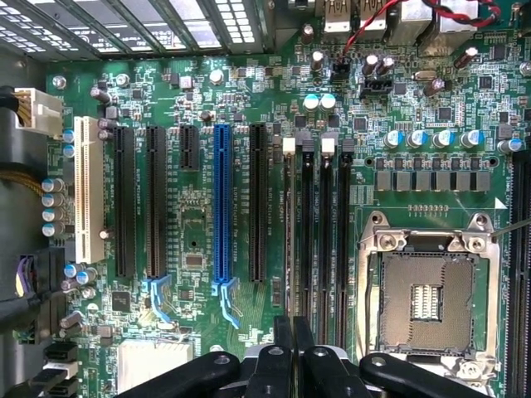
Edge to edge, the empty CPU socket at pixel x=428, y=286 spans 0.048 meters.
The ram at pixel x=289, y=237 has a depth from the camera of 0.187 meters.
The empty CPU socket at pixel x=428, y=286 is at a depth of 0.183 meters.
